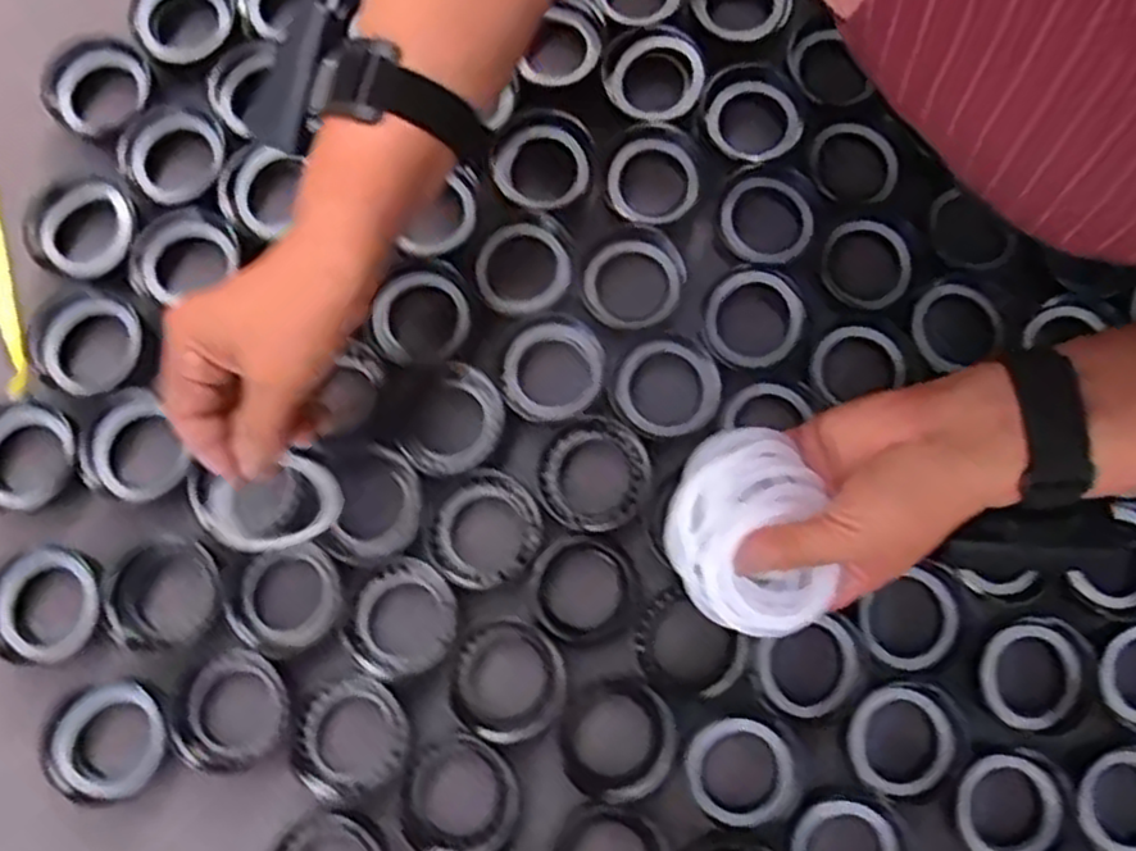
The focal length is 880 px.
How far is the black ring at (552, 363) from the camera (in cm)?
53.2
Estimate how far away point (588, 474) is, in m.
0.521
